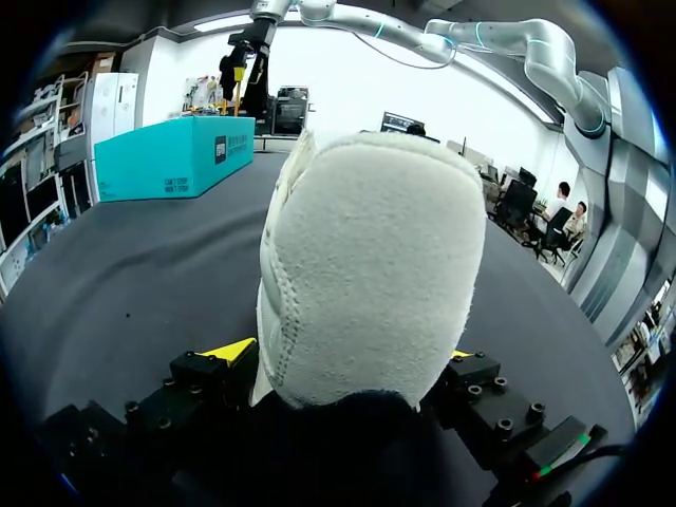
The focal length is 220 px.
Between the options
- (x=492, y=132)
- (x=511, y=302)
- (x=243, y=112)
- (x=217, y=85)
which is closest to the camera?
(x=511, y=302)

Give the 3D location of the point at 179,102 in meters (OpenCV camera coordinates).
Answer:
(-2.328, -2.313, 2.063)

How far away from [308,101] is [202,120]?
2.768 metres

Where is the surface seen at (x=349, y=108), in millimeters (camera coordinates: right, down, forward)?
(172, -1974, 2443)

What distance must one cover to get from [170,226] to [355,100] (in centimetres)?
300.4

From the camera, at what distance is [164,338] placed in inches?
4.25

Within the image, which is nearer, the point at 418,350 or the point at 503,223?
the point at 418,350

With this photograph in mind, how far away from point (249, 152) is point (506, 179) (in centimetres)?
392.4

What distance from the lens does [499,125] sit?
2462 millimetres

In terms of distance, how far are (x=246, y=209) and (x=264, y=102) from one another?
2133 mm

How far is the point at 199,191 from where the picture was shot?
31.6 cm

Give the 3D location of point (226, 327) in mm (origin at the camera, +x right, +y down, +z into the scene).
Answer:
(-72, 46, 130)

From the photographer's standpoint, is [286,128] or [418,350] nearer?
[418,350]

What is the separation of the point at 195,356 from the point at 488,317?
0.225m

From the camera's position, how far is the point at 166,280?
0.151 m

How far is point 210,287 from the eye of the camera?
0.156m

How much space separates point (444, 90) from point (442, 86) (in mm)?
72

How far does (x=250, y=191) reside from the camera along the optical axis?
1.163ft

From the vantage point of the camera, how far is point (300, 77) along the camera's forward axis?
7.055 feet

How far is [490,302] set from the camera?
191 millimetres

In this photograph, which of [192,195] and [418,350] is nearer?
[418,350]

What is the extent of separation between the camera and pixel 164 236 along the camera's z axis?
0.205 metres

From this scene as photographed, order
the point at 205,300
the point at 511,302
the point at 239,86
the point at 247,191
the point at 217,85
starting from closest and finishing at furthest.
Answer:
the point at 205,300
the point at 511,302
the point at 247,191
the point at 239,86
the point at 217,85
